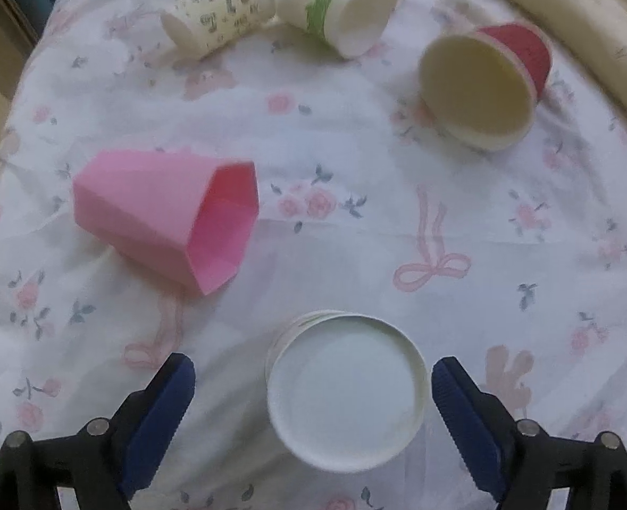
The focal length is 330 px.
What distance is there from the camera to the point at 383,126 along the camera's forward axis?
21.0cm

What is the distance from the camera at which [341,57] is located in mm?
226

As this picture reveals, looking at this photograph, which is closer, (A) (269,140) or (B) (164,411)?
(B) (164,411)

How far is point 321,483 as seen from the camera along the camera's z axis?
15.2 cm

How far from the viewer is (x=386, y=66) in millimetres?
226

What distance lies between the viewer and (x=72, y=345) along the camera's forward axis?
0.159m

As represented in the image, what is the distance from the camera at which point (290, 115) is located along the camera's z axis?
0.683 feet

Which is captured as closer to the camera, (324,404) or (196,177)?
(324,404)

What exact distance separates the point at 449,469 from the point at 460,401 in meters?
0.111

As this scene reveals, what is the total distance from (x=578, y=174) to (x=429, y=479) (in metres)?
0.262

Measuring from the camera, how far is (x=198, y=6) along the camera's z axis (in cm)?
17.4

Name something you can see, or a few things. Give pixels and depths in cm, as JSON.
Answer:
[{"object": "floral bedsheet", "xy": [470, 228], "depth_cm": 19.4}, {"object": "white paper cup", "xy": [345, 392], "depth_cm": 9.7}, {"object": "patterned cup", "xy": [218, 7], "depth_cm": 18.0}, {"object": "green-banded cup", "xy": [348, 14], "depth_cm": 18.4}, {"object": "red cup", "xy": [487, 84], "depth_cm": 16.5}, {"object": "pink faceted cup", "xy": [175, 219], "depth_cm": 12.4}]

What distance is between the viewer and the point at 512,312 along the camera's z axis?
0.590 feet

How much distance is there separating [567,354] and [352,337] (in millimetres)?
185

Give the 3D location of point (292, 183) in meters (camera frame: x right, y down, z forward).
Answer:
(-0.013, -0.044, 0.197)

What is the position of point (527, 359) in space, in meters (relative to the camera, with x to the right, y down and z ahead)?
(0.139, 0.066, 0.171)

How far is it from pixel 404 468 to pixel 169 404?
141 mm

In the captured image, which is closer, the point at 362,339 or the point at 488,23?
the point at 362,339
